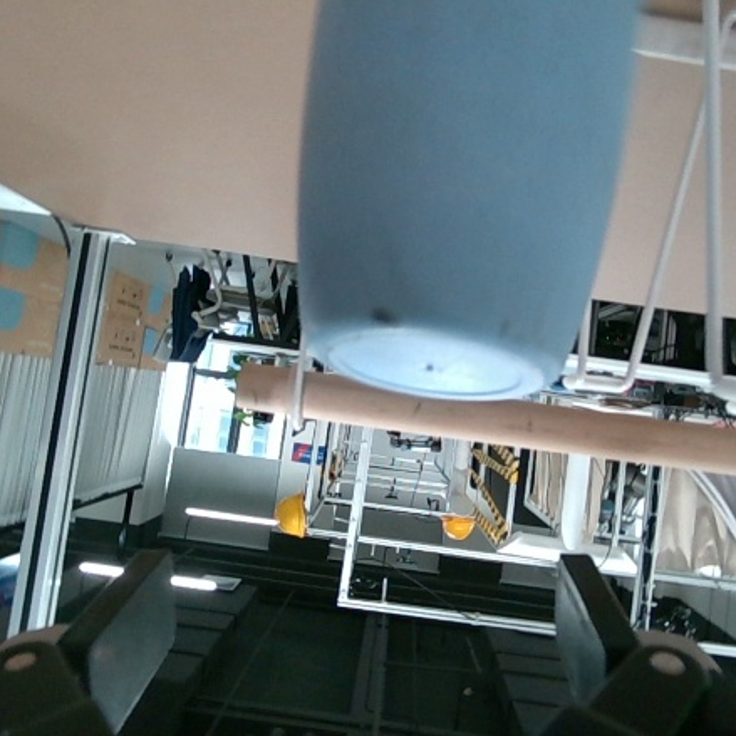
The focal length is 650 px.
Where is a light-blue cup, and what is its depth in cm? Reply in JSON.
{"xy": [470, 88], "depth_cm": 10.5}
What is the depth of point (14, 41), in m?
0.36
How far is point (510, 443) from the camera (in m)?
0.19
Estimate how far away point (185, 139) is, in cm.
47.6
